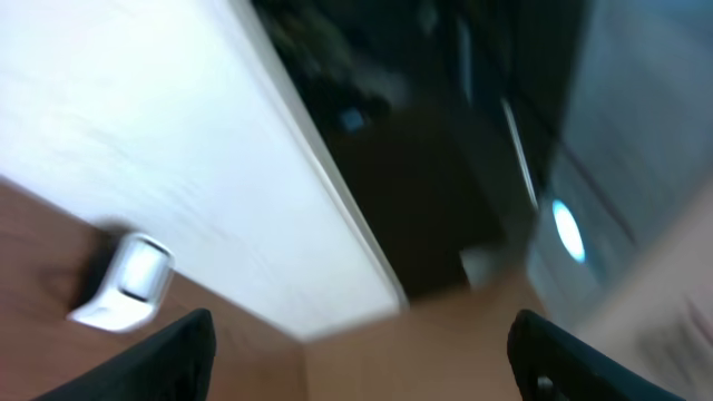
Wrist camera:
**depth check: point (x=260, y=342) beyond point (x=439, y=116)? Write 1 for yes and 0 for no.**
1

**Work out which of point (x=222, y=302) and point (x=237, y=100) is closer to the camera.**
The closer one is point (x=237, y=100).

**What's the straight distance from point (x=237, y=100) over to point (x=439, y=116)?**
31.8 cm or so.

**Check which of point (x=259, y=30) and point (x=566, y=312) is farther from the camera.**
I think point (x=566, y=312).

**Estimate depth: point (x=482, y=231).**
94.5 cm.

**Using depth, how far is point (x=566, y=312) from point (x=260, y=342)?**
I get 78.9 cm.

